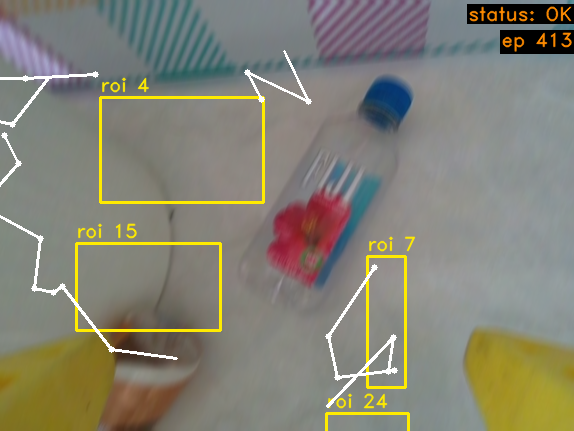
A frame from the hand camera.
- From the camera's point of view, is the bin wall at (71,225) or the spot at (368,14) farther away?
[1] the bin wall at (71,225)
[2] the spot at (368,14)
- [2] the spot at (368,14)
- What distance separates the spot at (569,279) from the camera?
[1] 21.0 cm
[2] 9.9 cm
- [1] 21.0 cm
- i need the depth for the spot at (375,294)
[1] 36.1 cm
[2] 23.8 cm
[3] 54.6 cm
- [2] 23.8 cm
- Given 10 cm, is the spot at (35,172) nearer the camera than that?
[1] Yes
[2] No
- [2] No
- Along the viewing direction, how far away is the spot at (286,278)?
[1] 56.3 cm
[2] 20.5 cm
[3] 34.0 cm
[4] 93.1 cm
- [2] 20.5 cm
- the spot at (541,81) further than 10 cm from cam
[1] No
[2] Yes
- [2] Yes
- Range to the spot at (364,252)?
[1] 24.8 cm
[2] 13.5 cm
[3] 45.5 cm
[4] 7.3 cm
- [1] 24.8 cm
